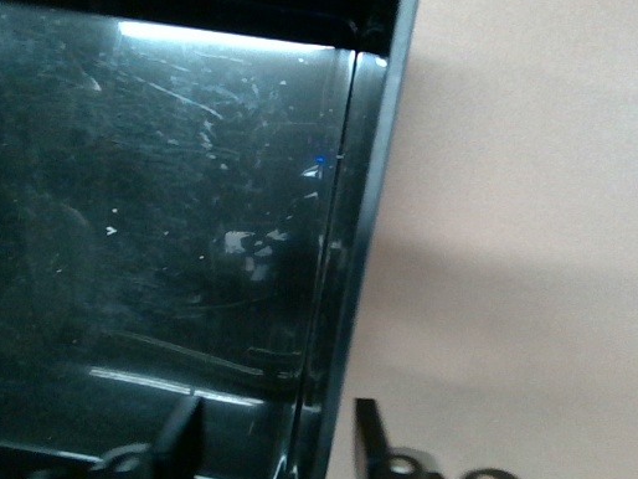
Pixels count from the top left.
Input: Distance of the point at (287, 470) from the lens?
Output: 22.3 cm, roughly.
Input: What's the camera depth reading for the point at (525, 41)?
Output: I'd say 19.8 cm.
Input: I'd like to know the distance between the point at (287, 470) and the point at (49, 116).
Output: Approximately 19.3 cm.
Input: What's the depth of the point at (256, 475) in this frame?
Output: 22.7 cm.
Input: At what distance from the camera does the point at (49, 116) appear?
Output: Somewhere near 20.6 cm.
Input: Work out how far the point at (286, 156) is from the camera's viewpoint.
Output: That's 20.4 cm.
